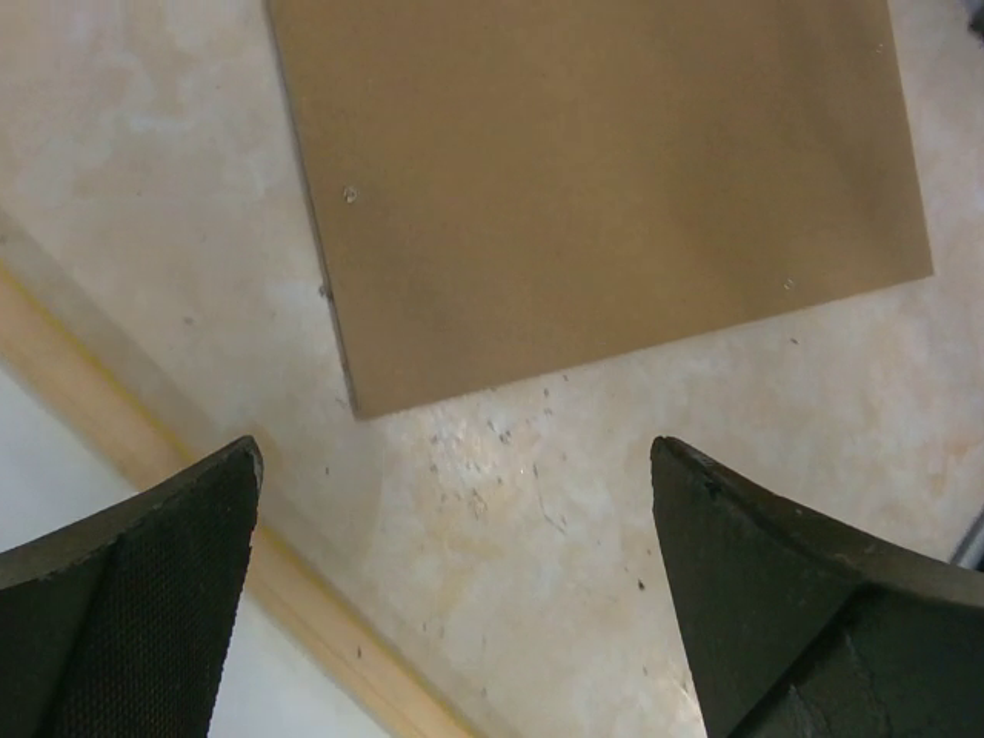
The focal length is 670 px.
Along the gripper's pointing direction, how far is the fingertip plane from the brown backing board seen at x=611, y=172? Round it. 0.15 m.
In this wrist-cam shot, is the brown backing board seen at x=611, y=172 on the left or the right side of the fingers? Right.
